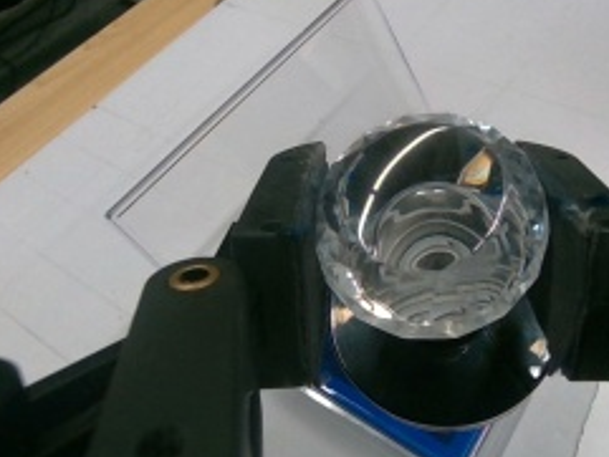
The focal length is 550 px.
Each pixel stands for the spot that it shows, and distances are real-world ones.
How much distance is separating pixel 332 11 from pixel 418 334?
16.3cm

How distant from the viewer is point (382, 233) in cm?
9.7

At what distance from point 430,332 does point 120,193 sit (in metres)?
0.261

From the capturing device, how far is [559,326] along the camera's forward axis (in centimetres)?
8.6

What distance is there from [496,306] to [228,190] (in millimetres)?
134

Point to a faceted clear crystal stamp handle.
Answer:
[433,223]

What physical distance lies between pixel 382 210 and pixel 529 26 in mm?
282

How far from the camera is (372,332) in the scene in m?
0.104

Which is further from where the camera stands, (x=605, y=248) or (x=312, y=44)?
(x=312, y=44)

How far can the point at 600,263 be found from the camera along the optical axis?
7.5cm

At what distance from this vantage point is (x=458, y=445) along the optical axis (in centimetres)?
18.1

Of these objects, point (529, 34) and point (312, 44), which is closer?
point (312, 44)

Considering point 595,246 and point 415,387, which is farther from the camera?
point 415,387

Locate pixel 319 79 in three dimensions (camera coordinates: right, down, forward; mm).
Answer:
(7, -59, 219)

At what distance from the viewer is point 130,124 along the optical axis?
350mm

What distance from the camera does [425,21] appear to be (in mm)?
346

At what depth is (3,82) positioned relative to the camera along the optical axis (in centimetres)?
169.2

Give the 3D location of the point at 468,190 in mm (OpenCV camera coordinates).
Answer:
(30, -7, 96)
